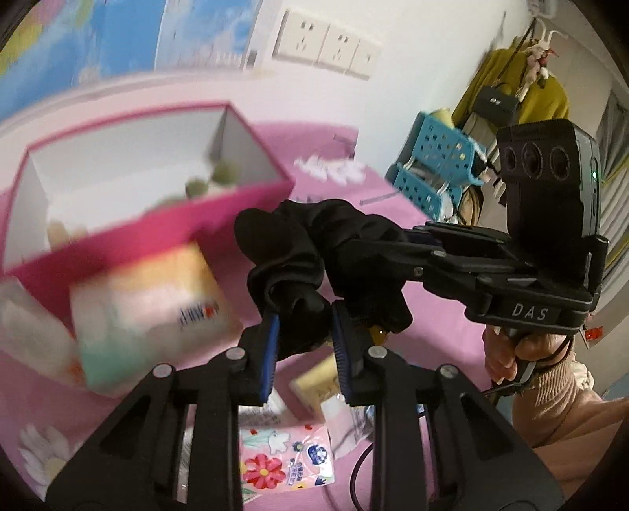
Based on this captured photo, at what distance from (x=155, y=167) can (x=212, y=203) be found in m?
0.19

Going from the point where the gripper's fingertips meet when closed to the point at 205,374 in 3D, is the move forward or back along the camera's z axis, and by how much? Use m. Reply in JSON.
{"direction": "back", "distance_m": 0.066}

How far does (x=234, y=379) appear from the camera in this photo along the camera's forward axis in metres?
0.07

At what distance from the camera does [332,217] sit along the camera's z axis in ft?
0.43

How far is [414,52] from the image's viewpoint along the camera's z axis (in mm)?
416

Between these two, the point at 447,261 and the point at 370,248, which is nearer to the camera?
the point at 447,261

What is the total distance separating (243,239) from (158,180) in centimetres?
22.8

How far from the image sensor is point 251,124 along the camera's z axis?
1.198ft

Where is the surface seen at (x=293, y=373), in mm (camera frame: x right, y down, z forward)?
(-10, 112, 193)

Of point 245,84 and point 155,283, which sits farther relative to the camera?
point 245,84

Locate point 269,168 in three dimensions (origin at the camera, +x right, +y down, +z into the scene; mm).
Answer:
(-37, -81, 238)

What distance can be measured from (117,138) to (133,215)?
10.1cm

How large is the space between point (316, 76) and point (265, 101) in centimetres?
10.9

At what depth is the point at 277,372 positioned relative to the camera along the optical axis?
190 millimetres

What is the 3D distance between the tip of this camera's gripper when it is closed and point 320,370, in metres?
0.08

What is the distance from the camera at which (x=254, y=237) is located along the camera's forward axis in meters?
0.13

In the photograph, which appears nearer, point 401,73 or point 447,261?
point 447,261

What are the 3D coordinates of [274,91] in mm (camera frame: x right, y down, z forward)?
(-51, -260, 344)

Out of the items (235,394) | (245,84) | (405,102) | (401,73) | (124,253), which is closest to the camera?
(235,394)

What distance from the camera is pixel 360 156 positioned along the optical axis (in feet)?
2.15

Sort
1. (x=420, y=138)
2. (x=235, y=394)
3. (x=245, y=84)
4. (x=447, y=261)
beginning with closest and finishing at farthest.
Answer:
(x=235, y=394)
(x=447, y=261)
(x=245, y=84)
(x=420, y=138)

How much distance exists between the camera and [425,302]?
0.30 metres

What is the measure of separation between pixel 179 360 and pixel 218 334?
34 mm

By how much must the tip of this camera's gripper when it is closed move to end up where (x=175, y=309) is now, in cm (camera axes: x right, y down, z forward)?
(-8.7, 0.8, 1.4)

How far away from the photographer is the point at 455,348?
0.26 metres

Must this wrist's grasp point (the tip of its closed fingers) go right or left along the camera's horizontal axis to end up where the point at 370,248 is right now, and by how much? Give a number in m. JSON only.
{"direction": "right", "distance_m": 0.032}

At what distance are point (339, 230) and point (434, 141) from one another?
29.64 inches
